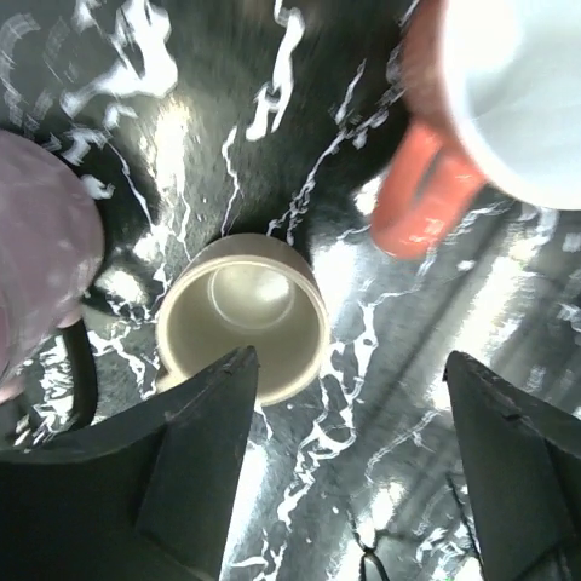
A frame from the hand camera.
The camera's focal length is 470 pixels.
Should the jaws be shifted right to match up with the mug @ <246, 291>? Yes or no? No
remaining TCP advance to the mug @ <246, 291>? Depth-wise, along the approach, the mug @ <246, 291> lies in front of the fingers by 0.070 metres.
